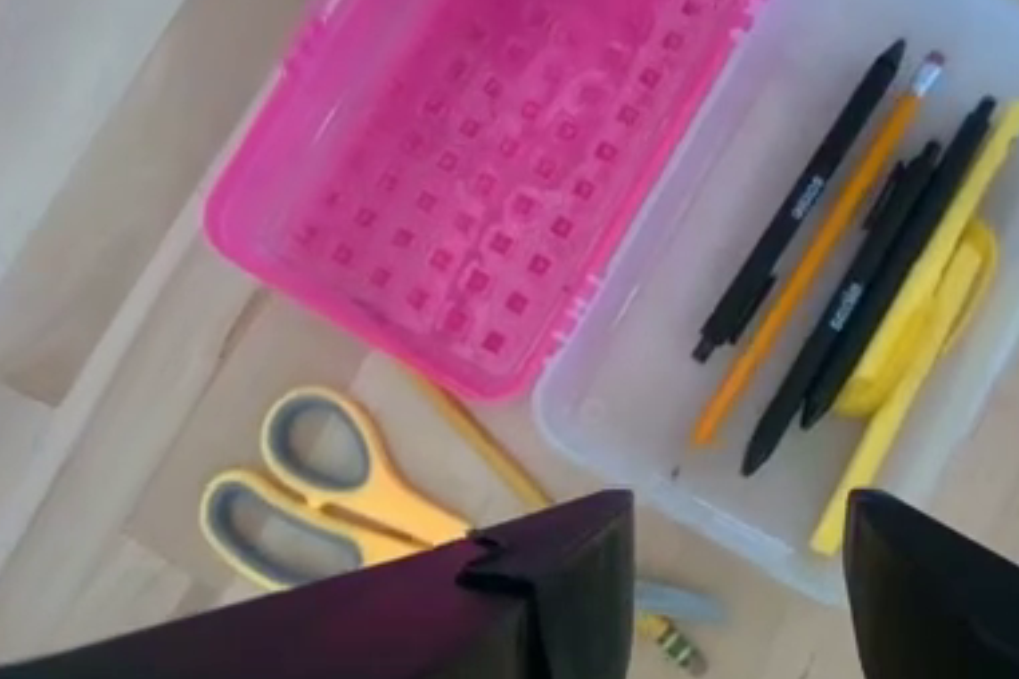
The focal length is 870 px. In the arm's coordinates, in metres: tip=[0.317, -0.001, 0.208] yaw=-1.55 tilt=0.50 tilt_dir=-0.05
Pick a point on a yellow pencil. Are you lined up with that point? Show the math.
Yellow pencil: pixel (798, 287)
Spot straight below the gripper: (642, 517)
Error right in the image ≈ 0.059 m
Error up in the image ≈ 0.086 m
Image right, in the arm's axes = (cos(yaw), sin(yaw)) = (cos(-1.55), sin(-1.55)) = (0.021, -1.000)
Image up, in the arm's axes = (-sin(yaw), cos(yaw)) = (1.000, 0.021)
Move = error right · image right + error up · image up = 0.059 · (0.021, -1.000) + 0.086 · (1.000, 0.021) = (0.087, -0.057) m
New position = tip + move = (0.317, -0.001) + (0.087, -0.057) = (0.404, -0.058) m
Length of the move = √(0.087² + (-0.057)²) = 0.104 m
Lined up (within 0.02 m)? 0.104 ≥ 0.02, so no
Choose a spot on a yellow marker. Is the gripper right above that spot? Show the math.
Yellow marker: pixel (932, 327)
Spot straight below the gripper: (642, 517)
Error right in the image ≈ 0.108 m
Error up in the image ≈ 0.071 m
Image right, in the arm's axes = (cos(yaw), sin(yaw)) = (cos(-1.55), sin(-1.55)) = (0.021, -1.000)
Image up, in the arm's axes = (-sin(yaw), cos(yaw)) = (1.000, 0.021)
Move = error right · image right + error up · image up = 0.108 · (0.021, -1.000) + 0.071 · (1.000, 0.021) = (0.073, -0.107) m
New position = tip + move = (0.317, -0.001) + (0.073, -0.107) = (0.390, -0.108) m
Length of the move = √(0.073² + (-0.107)²) = 0.130 m
Lined up (within 0.02 m)? 0.130 ≥ 0.02, so no
